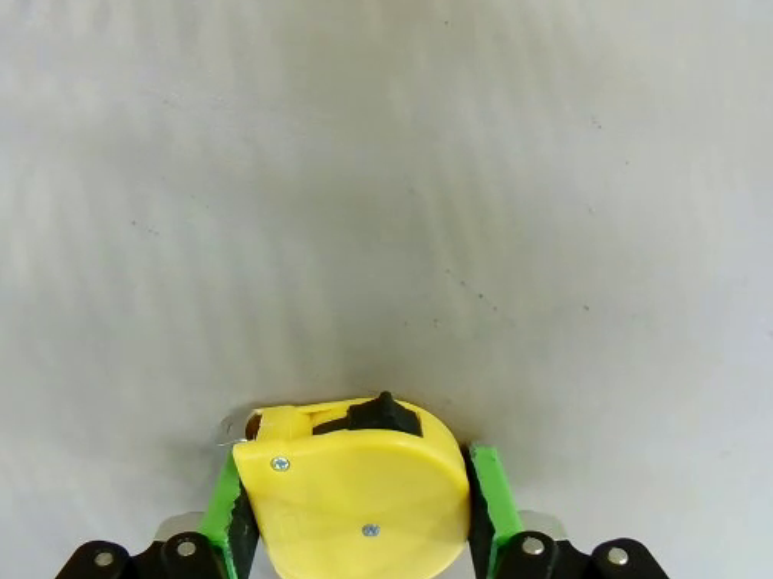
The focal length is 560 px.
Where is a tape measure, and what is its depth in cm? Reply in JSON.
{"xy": [344, 509], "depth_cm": 12.3}
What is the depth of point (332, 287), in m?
0.133
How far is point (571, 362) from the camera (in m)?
0.142
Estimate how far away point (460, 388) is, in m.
0.144
